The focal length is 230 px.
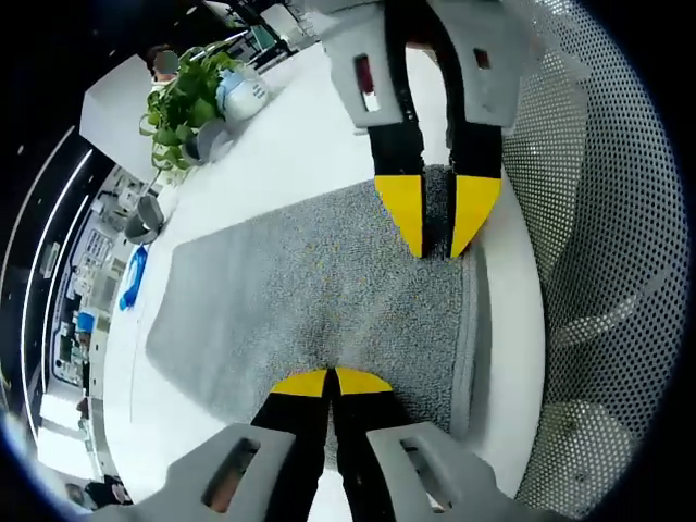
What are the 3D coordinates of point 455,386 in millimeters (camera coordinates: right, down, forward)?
(53, 56, 85)

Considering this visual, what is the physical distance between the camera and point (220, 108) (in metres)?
0.417

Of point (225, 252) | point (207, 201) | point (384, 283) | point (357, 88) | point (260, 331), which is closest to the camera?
point (357, 88)

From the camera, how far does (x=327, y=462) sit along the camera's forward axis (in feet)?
0.316

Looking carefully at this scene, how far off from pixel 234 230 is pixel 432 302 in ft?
0.631

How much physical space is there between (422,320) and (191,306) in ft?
0.716

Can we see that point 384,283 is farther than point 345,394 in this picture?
Yes

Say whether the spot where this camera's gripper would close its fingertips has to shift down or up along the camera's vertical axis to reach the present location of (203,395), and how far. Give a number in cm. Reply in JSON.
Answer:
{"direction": "down", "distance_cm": 6.1}

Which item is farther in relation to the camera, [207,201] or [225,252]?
[207,201]

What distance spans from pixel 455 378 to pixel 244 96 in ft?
2.105

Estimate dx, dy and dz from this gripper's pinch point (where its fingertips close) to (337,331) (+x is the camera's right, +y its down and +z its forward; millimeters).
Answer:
(2, -13, 2)

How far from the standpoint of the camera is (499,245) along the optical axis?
4.35 inches

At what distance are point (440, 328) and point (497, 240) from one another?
64 millimetres

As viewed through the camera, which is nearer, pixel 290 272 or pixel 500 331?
pixel 500 331

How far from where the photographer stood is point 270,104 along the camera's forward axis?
1.505 ft

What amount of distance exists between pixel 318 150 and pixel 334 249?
146mm

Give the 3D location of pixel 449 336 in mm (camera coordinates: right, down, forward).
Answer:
(53, 34, 98)

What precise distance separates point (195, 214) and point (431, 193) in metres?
0.389

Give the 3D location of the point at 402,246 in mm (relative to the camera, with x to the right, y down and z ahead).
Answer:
(37, -11, 131)

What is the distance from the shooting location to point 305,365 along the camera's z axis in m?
0.124

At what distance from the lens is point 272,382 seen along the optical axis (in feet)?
0.418

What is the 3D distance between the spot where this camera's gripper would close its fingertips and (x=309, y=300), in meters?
0.037

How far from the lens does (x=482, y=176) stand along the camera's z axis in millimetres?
78

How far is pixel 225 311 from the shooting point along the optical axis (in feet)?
0.578

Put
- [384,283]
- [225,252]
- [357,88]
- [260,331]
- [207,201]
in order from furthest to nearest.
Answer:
[207,201] > [225,252] > [260,331] > [384,283] > [357,88]

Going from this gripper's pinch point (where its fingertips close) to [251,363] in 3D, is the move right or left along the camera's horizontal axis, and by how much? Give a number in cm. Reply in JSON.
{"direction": "left", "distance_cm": 5.8}

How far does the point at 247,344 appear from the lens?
0.495 ft
